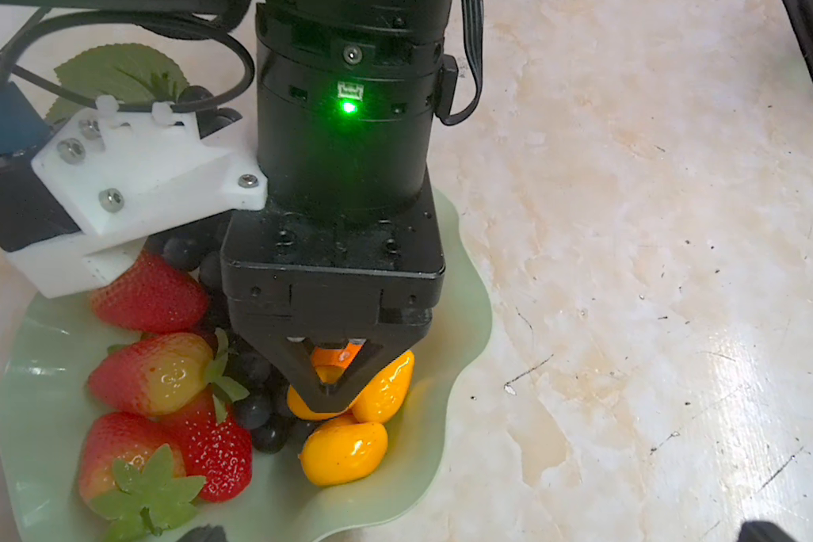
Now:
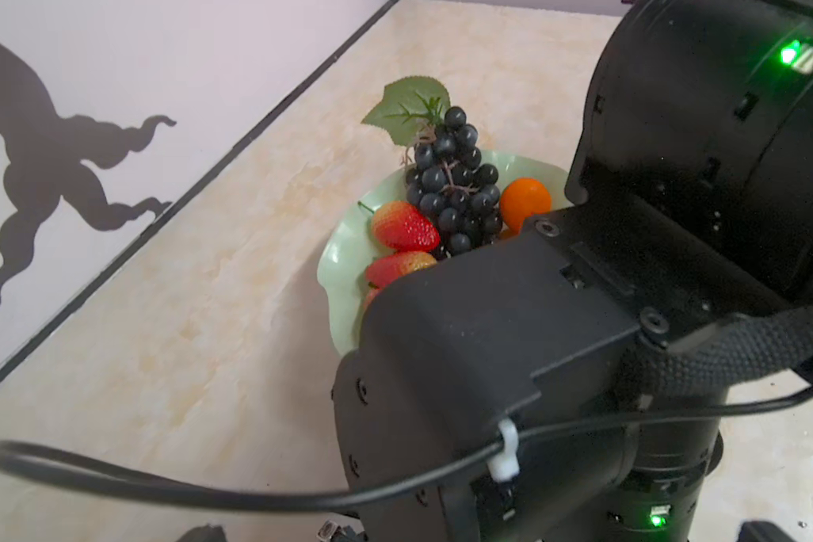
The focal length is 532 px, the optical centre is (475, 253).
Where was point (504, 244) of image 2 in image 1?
moved
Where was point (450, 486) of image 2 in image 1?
moved
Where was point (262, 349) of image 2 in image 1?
out of view
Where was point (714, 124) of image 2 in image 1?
moved
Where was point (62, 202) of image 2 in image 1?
out of view
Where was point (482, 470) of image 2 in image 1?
moved
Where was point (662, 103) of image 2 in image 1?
moved
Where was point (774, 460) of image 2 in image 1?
[705, 517]
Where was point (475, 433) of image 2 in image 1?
moved
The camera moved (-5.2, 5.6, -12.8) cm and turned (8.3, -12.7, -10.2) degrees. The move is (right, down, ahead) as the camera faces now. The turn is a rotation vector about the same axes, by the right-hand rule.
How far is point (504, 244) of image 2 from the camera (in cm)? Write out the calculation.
Same point in image 1: it moved, so can't triangulate
Depth ≈ 13.5 cm
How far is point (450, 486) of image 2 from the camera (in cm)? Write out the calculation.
Same point in image 1: it moved, so can't triangulate
Depth ≈ 10.4 cm
